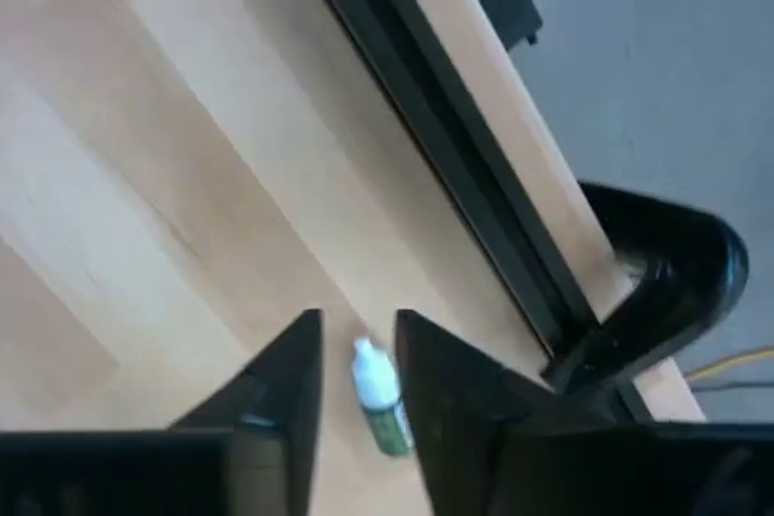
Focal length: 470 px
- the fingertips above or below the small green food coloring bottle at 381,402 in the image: above
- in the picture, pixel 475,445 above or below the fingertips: below
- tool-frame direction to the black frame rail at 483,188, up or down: up
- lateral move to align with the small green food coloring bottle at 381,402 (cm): 1.3 right
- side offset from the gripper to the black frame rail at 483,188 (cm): 4.3 right
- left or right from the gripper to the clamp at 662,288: right
